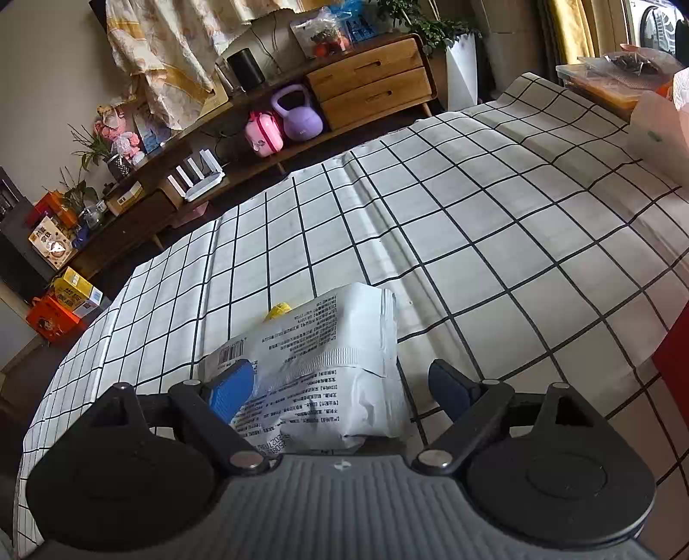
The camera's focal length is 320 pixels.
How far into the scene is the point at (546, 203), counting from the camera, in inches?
I'd estimate 7.8 inches.
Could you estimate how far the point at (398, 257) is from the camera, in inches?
It's about 8.8 inches away.
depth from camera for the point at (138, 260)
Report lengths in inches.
65.2 inches.
